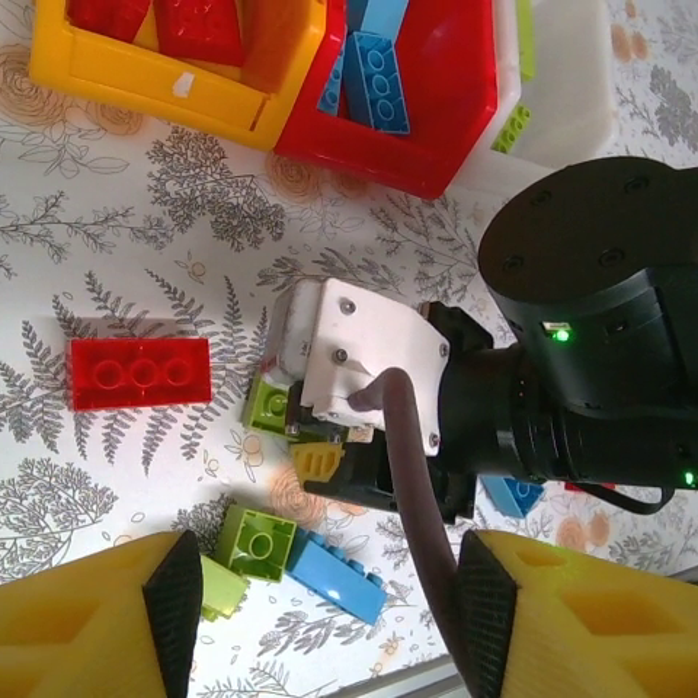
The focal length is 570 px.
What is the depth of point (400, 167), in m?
0.342
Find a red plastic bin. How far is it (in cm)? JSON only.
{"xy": [444, 47], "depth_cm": 36.0}
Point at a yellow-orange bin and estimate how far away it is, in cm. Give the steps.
Position in the image: (240, 105)
Opposite edges: (31, 74), (306, 74)
Span in the image = 306 − 31 = 275 px
Real span ≈ 12.4 cm
Depth = focal length × real span ÷ span in the image = 570 × 12.4 ÷ 275 = 25.7 cm
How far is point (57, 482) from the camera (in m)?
0.259
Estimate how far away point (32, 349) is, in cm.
25.8
